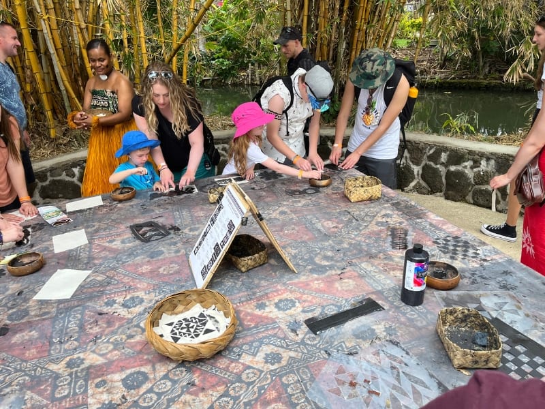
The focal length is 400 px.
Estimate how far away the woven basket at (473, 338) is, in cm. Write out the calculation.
Opposite edges: (439, 338), (500, 338)
True span ≈ 19.3 cm
Span in the image = 500 − 439 = 61 px
Distance = focal length × true span / span in the image = 400 × 19.3 / 61 = 126.6 cm
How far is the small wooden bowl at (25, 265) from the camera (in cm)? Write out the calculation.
Opposite edges: (7, 269), (44, 258)
True span ≈ 17.5 cm
Span in the image = √((44 − 7)² + (269 − 258)²) = 39 px
Distance = focal length × true span / span in the image = 400 × 17.5 / 39 = 179.5 cm
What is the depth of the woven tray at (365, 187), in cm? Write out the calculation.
Opposite edges: (343, 189), (382, 189)
True span ≈ 22.8 cm
Span in the image = 382 − 343 = 39 px
Distance = focal length × true span / span in the image = 400 × 22.8 / 39 = 233.8 cm
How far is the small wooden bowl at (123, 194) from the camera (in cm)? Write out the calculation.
Opposite edges: (110, 195), (136, 192)
True span ≈ 16.3 cm
Span in the image = √((136 − 110)² + (195 − 192)²) = 26 px
Distance = focal length × true span / span in the image = 400 × 16.3 / 26 = 250.8 cm
